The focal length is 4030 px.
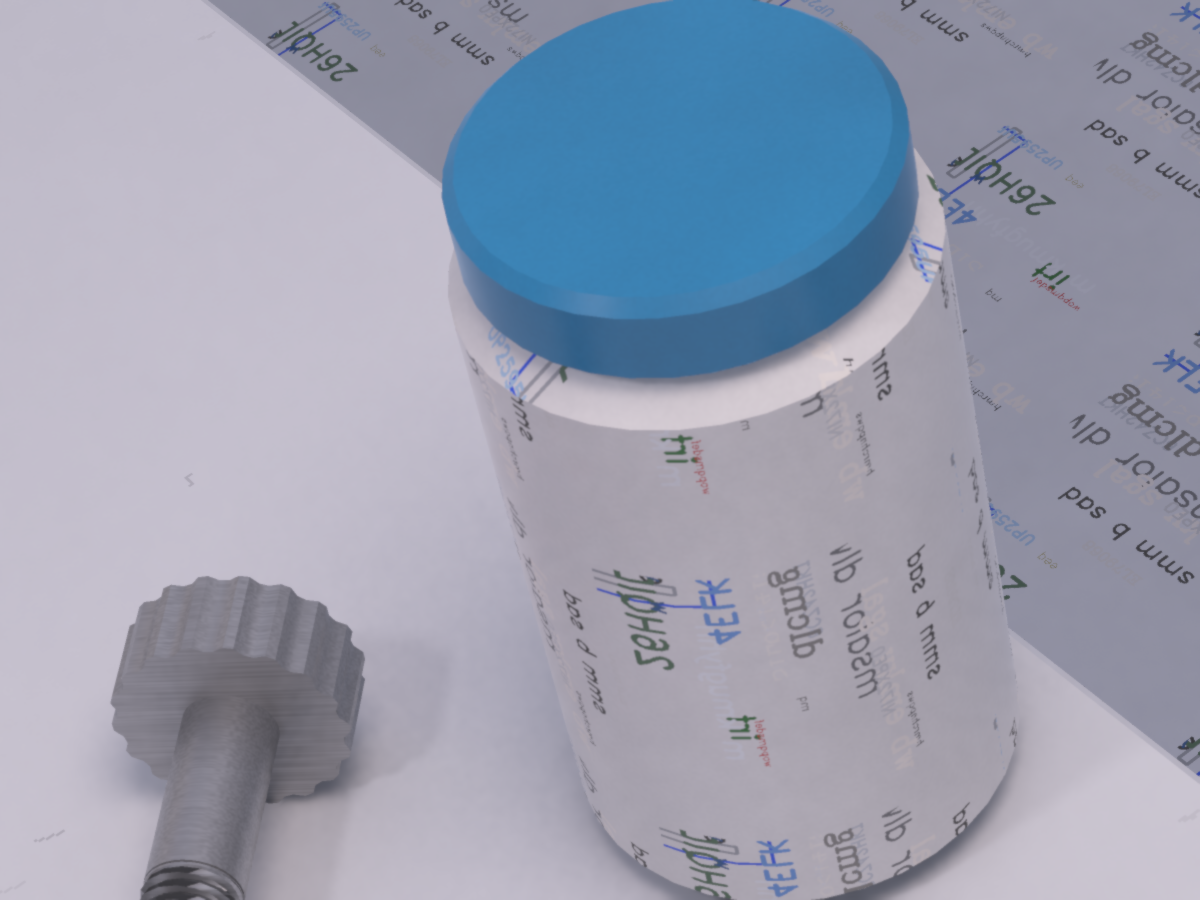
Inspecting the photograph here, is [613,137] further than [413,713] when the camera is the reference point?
No

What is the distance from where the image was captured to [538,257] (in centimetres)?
53.3

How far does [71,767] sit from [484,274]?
161 mm

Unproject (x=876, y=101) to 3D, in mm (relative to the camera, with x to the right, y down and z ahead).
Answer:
(37, -47, 543)

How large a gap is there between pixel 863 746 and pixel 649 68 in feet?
0.343

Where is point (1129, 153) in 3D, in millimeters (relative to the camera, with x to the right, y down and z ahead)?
(271, -151, 2060)

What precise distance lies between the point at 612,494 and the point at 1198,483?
4.512ft

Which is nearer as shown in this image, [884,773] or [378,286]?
[884,773]

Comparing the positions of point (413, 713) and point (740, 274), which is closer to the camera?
point (740, 274)

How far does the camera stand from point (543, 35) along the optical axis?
2.208 metres

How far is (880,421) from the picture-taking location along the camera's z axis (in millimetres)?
546

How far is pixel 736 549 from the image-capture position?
1.807ft

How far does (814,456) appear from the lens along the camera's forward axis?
542mm

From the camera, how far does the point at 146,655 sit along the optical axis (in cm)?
62.6

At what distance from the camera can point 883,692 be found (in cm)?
57.9

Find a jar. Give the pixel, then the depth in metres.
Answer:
(736,443), 0.536 metres

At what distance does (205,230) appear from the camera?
0.746 m
